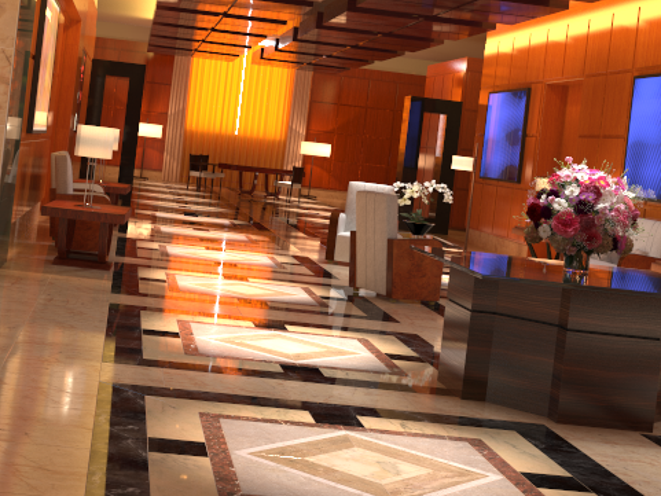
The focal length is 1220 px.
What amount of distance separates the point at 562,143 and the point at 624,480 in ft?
42.6

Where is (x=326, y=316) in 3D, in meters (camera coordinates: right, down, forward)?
(-0.04, 0.53, 9.57)

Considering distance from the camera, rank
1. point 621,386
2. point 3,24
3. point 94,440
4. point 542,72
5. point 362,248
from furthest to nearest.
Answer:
point 542,72, point 362,248, point 3,24, point 621,386, point 94,440

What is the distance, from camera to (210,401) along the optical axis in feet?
19.6

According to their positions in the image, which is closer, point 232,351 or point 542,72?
point 232,351

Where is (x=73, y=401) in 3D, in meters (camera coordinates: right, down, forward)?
(-1.18, 0.71, 5.58)

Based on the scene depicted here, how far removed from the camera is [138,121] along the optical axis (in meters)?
21.8

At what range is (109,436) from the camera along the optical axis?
5.05 metres

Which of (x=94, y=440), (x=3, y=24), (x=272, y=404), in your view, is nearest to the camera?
(x=94, y=440)

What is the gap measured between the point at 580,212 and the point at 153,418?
2790 mm

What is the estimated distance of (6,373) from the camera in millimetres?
5995

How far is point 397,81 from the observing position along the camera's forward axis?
34.3m

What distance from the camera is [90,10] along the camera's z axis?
22.2 metres

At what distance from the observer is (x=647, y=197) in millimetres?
14062

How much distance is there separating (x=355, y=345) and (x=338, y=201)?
82.0 feet

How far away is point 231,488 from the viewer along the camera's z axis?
14.9 ft

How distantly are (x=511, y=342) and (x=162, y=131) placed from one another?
27.4 meters

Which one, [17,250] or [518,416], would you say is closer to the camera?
[518,416]

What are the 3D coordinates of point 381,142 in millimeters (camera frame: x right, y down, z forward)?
(1420, -2983, 34373)

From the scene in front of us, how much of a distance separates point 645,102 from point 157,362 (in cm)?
913

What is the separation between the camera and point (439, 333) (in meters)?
9.44

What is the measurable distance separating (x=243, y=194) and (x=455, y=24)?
1387 centimetres

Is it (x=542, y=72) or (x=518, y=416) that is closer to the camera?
(x=518, y=416)
